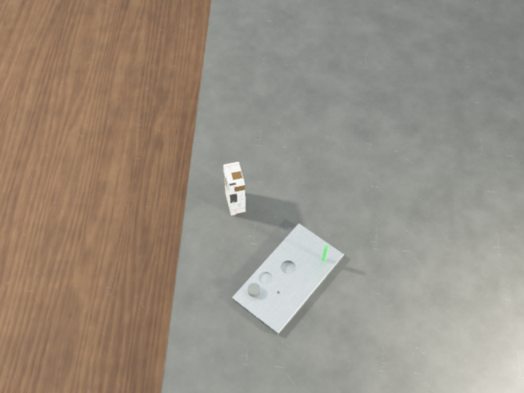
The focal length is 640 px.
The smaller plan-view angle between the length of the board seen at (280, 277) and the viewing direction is 38°.
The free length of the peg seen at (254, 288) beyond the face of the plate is 1 cm.
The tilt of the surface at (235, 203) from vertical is 0°.
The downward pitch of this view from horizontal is 58°.
